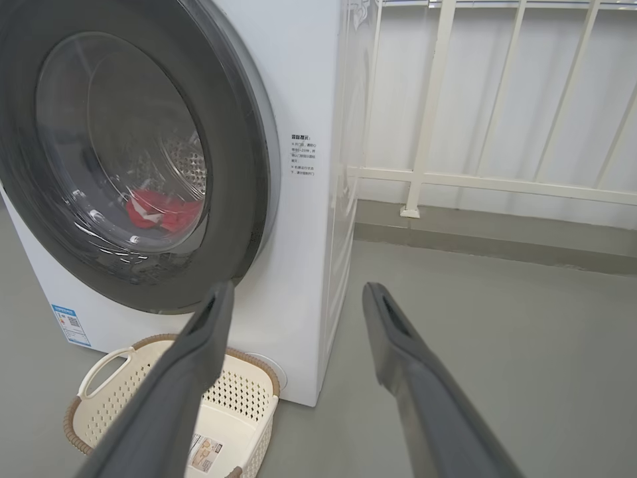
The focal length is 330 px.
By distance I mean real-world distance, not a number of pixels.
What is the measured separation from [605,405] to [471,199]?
0.833 metres

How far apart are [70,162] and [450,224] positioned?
1.197 m

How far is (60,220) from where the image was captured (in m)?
0.479

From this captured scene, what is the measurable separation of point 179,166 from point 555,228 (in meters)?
1.338

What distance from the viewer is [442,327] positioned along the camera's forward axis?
83.9 cm

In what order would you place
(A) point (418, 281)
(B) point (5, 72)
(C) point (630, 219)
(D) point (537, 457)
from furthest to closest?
(C) point (630, 219) > (A) point (418, 281) > (D) point (537, 457) > (B) point (5, 72)

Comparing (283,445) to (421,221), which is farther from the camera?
(421,221)

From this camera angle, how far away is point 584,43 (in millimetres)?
953

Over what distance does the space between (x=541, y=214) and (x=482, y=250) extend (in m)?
0.316

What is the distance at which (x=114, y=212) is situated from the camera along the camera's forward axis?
0.535 metres

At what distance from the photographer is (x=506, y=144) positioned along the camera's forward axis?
3.762ft

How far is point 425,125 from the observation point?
1.102 metres

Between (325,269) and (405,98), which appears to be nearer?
(325,269)

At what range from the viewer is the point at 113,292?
51.3 cm

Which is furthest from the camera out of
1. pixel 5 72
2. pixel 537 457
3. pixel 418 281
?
pixel 418 281

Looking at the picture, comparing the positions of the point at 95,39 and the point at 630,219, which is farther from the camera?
the point at 630,219

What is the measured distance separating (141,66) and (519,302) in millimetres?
1058

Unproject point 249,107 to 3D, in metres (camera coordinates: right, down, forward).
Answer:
(-0.071, -0.135, 0.327)

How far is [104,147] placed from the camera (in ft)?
1.733

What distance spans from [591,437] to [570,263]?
72.1cm

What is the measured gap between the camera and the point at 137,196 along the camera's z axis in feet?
1.820

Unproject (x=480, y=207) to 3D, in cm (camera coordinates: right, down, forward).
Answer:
(63.6, -12.3, 133.8)

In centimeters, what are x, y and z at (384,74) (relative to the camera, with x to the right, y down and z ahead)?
(21.9, -55.1, 110.2)
